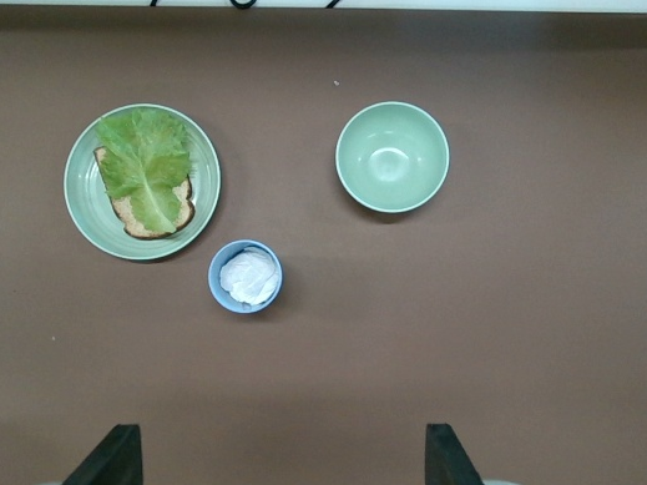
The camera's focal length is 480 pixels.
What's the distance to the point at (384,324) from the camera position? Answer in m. 0.616 metres
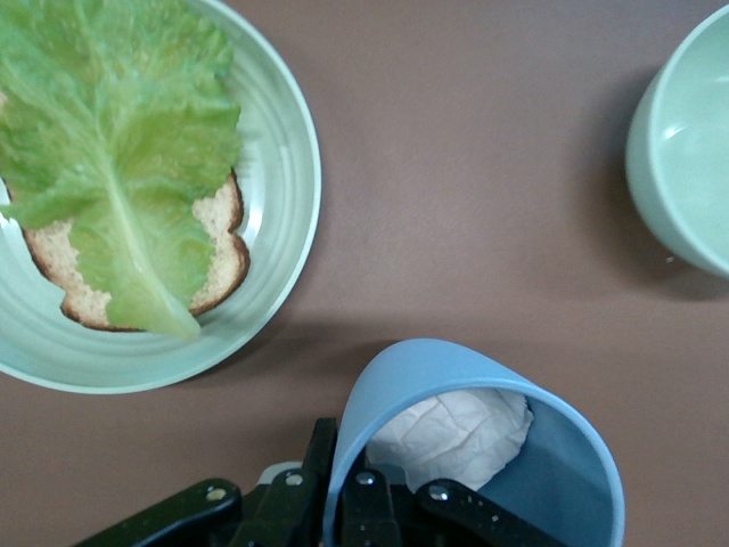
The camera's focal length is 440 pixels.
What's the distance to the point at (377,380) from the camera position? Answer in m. 0.155 metres
